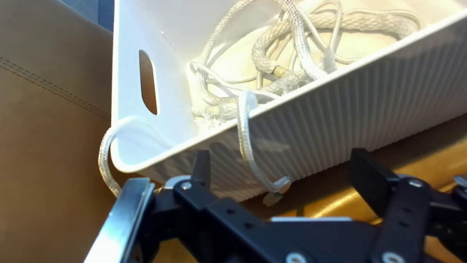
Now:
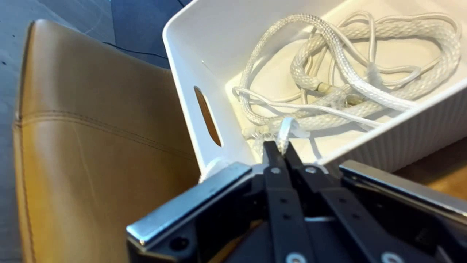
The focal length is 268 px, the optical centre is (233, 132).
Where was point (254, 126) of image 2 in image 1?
[205, 105]
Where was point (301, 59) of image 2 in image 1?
[265, 41]
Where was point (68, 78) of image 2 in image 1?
out of view
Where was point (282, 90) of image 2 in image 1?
[242, 73]
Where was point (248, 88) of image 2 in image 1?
[206, 66]
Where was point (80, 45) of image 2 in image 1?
out of view
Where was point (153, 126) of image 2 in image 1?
[88, 86]
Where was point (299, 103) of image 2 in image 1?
[253, 87]
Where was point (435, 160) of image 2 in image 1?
[380, 155]
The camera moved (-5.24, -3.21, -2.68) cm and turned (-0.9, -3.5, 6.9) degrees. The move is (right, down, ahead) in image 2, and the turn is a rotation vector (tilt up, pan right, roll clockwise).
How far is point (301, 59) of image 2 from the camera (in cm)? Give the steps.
Same point in image 1: (265, 41)
Lens distortion: small
Without the rotation = (265, 41) rotated by (0.9, 3.5, -6.9) degrees = (270, 31)
Disparity in x = 270 - 301 = -31 px
Pixels from centre = 270 - 233 = 37 px
Depth = (focal length * move right - pixels from centre * move ahead) / disparity = (268 * (-5.24) - 37 * (-2.68)) / (-31) = (-1404.32 - (-99.16)) / (-31) = -1305.16 / (-31) = 42.1 cm
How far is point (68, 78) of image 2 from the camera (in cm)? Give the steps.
Same point in image 1: out of view, so can't triangulate
Depth ~ 28.2 cm
